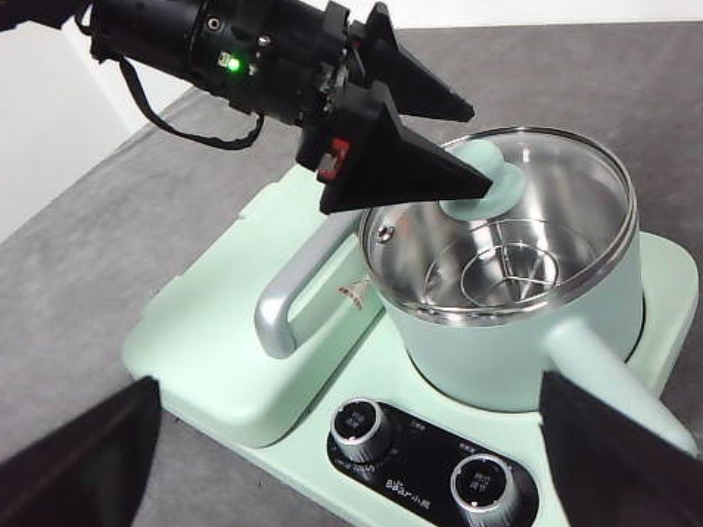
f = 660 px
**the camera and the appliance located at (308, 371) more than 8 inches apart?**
yes

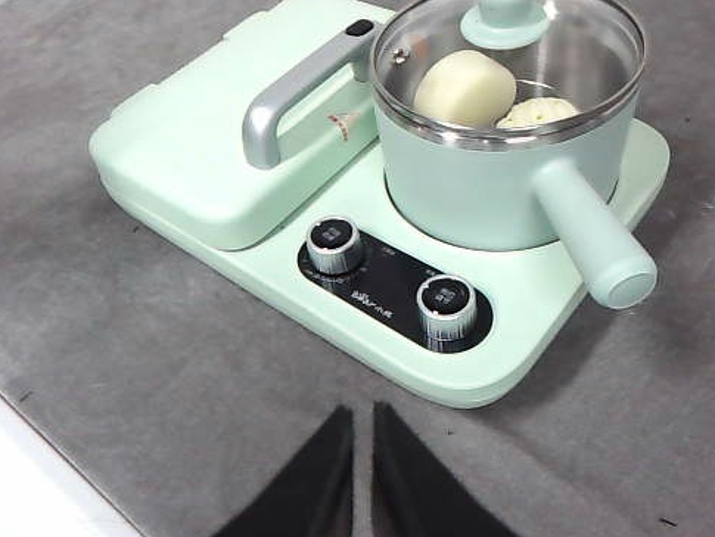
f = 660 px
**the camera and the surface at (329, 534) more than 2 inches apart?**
yes

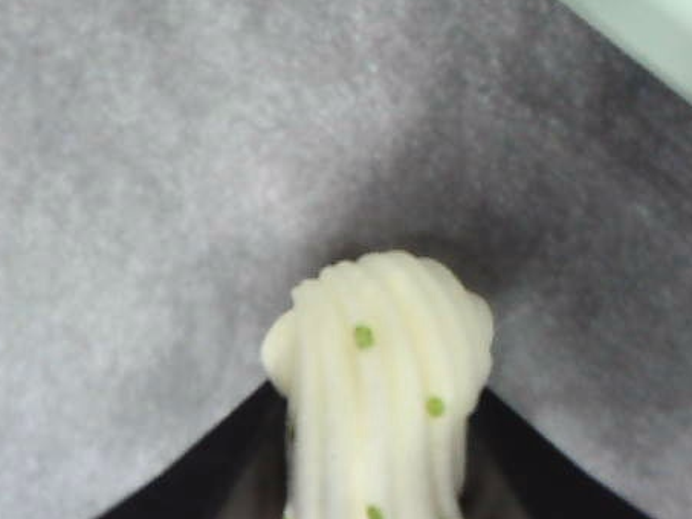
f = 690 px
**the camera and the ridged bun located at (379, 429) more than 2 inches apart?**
yes

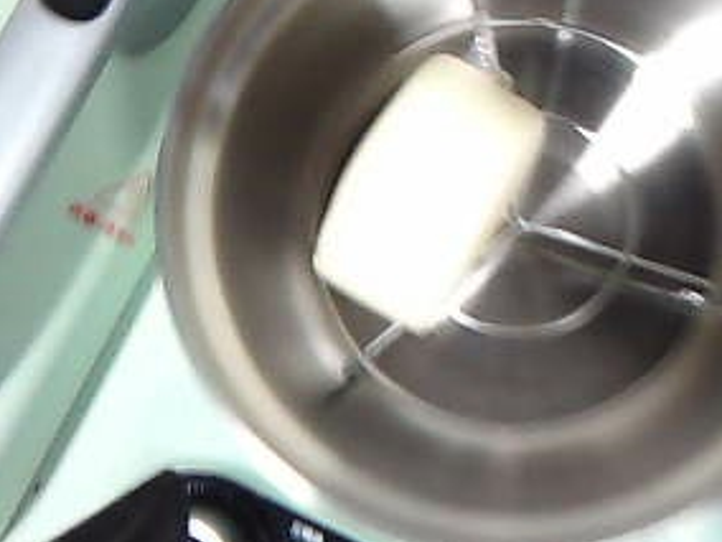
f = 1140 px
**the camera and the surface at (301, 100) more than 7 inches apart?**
yes

